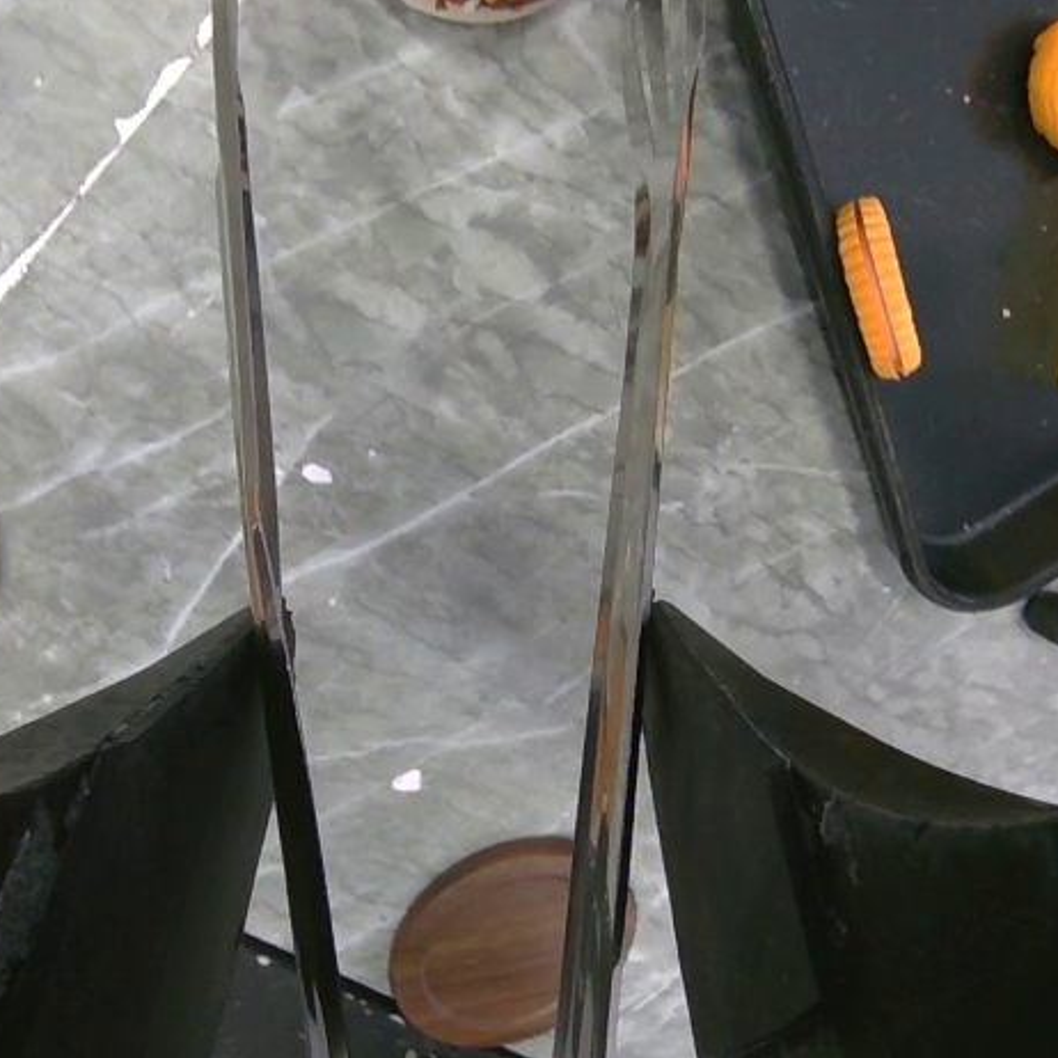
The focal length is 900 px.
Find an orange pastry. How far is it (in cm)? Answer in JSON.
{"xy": [869, 246], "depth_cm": 21.8}
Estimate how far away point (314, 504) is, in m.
0.24
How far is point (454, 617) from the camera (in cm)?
26.6
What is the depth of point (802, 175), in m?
0.22
